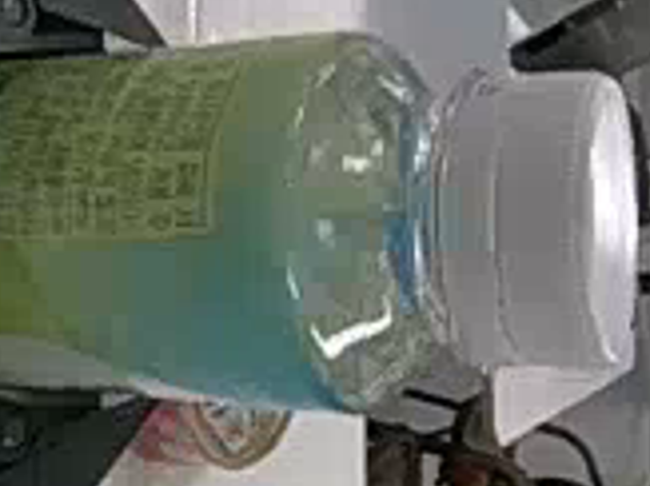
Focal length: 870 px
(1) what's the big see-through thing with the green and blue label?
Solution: a bottle
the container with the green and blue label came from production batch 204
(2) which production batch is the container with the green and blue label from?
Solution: batch 204
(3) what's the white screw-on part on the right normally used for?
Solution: sealing the container shut
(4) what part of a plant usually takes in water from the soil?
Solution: the roots
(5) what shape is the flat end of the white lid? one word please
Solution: round
(6) How far away from the viewer does the white cap located at (544, 221) sit? Round it.
Solution: approximately 10 cm
